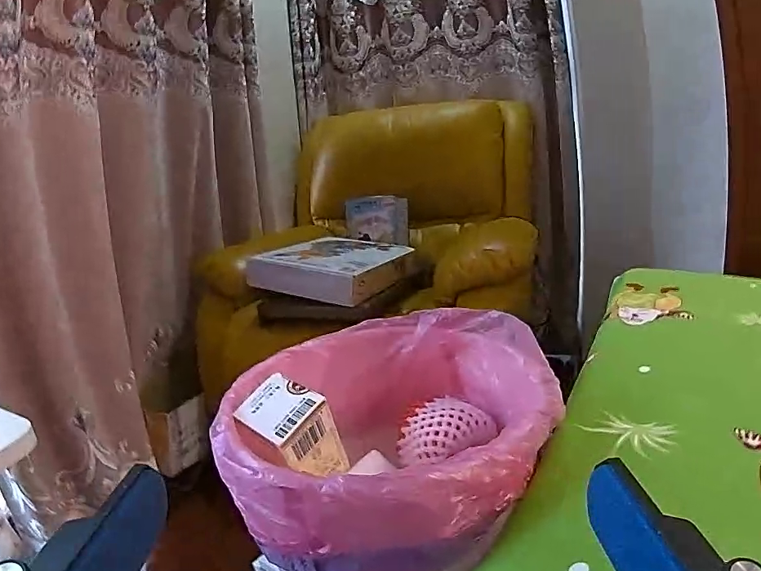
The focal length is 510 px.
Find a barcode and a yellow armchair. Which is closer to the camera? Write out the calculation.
Barcode: pixel (291, 421), depth ≈ 34.6 cm
Yellow armchair: pixel (458, 162), depth ≈ 155.5 cm
Compare the depths: 34.6 < 155.5
Closer to the camera: barcode
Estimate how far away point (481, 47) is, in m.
1.673
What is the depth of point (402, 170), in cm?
161.8
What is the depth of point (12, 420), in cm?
39.6
